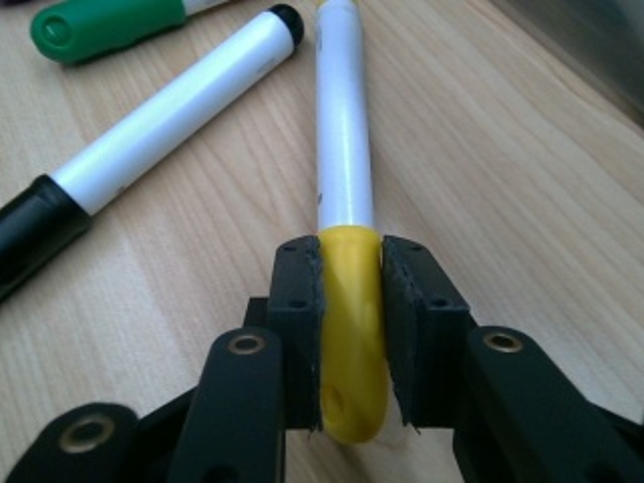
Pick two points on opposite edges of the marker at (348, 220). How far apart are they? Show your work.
Physical span ≈ 1.2 cm
Opposite edges: (318, 221), (372, 220)
Span in pixels = √((372 - 318)² + (221 - 220)²) = 54 px
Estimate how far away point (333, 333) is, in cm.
8.7
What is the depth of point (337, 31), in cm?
12.7
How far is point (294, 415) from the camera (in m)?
0.07
